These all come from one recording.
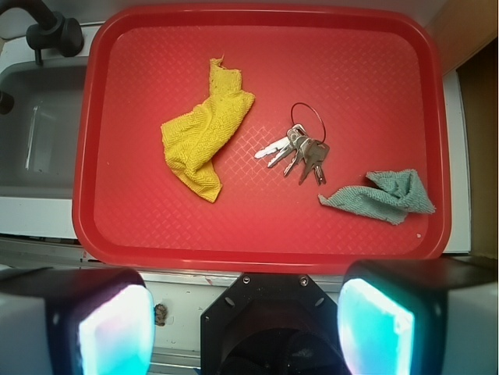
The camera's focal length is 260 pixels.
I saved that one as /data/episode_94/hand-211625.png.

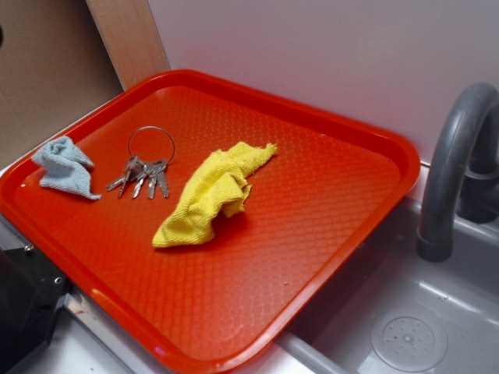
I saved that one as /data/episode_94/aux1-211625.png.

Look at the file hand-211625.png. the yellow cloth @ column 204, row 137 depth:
27.4 cm
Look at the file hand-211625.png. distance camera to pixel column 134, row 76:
31.0 cm
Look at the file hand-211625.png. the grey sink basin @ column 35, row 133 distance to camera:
33.0 cm
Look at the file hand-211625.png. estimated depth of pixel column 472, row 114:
29.3 cm
